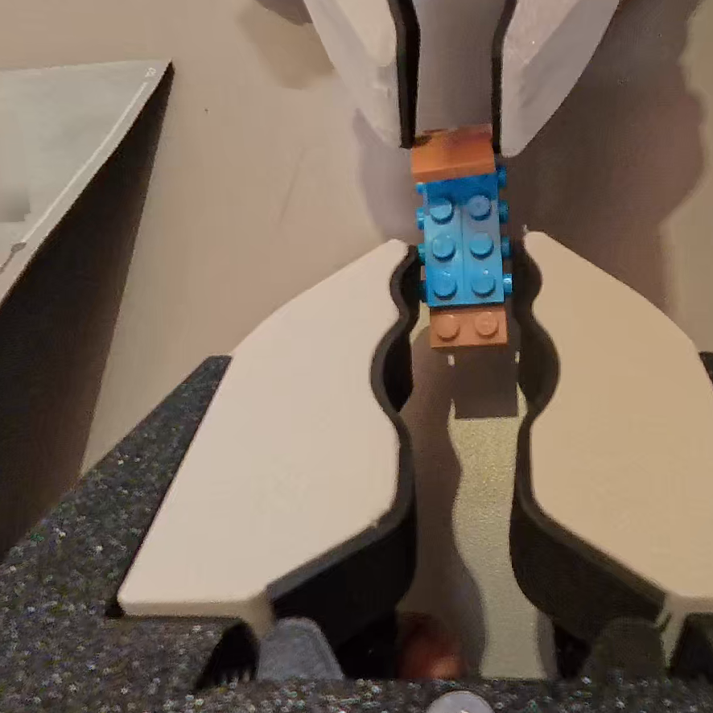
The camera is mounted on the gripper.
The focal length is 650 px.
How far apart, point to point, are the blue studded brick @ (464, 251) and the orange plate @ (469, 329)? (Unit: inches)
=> 0.6 inches
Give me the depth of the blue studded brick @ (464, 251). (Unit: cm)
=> 12.8 centimeters
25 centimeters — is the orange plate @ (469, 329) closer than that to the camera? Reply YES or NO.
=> YES
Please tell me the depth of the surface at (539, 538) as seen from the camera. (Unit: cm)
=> 7.0 centimeters
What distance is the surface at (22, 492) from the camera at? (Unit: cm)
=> 18.6 centimeters
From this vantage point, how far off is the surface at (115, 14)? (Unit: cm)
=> 23.3 centimeters
